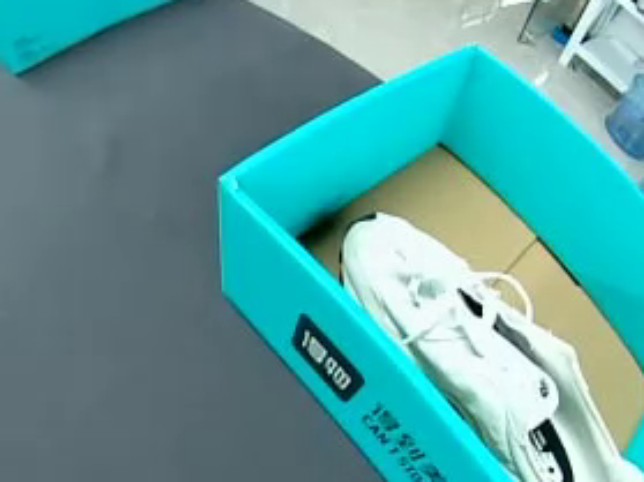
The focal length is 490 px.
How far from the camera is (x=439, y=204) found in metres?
0.475

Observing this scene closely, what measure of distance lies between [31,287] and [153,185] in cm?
14.7

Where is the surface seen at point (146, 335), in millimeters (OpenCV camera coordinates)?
(-137, 72, 357)

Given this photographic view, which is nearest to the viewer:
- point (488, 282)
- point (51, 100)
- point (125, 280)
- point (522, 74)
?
point (125, 280)

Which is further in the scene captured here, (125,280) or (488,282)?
(488,282)

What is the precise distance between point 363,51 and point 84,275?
6.091ft

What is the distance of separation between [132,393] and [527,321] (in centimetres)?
29.3

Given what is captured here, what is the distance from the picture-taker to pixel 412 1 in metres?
2.349

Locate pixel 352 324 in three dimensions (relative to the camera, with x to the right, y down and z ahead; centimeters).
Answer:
(1.6, 4.3, 25.1)

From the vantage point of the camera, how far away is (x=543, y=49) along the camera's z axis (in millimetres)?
2366

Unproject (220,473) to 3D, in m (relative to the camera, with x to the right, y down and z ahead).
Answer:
(-0.069, 0.165, 0.310)

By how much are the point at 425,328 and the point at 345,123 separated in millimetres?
149

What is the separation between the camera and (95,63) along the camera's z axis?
21.06 inches

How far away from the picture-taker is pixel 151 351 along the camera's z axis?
0.350m

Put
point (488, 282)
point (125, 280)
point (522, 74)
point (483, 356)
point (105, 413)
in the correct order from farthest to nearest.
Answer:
point (522, 74) → point (488, 282) → point (125, 280) → point (105, 413) → point (483, 356)

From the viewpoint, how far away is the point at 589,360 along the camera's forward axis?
41.8 cm

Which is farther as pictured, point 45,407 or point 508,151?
point 508,151

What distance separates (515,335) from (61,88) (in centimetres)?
53.5

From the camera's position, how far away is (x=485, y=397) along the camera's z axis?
28.6cm

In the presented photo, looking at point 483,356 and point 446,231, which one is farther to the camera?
point 446,231

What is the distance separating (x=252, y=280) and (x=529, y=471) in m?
0.225

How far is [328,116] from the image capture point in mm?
321

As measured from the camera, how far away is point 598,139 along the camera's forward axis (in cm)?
200.8
